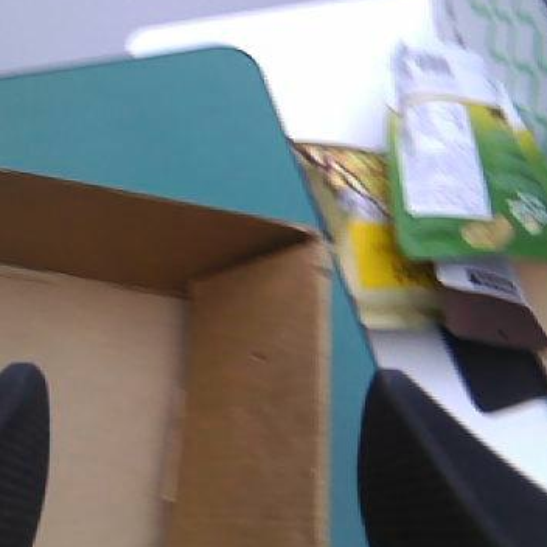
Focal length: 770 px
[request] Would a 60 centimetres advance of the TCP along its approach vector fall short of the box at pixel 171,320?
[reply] no
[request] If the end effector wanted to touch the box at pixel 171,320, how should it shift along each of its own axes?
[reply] You'd move 1.6 centimetres left, 14.4 centimetres down and 30.1 centimetres forward.
